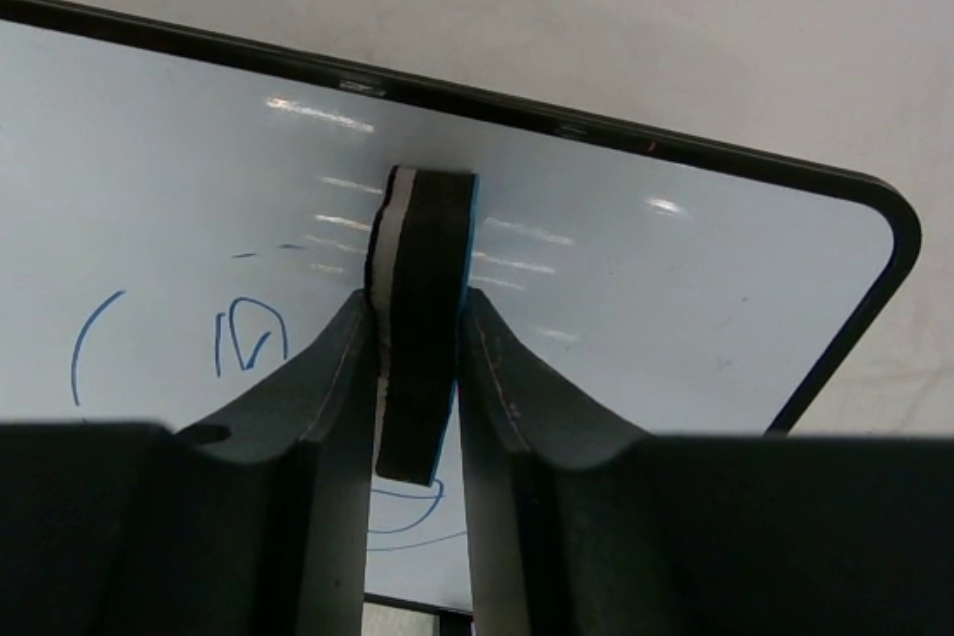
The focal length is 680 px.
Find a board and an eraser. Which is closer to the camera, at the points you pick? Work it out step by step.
Board: pixel (682, 306), depth ≈ 16.4 cm
Eraser: pixel (424, 306), depth ≈ 12.9 cm
Comparison: 12.9 < 16.4
Closer: eraser
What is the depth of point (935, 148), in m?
0.307
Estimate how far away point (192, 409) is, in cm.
21.6
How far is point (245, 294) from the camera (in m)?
0.185
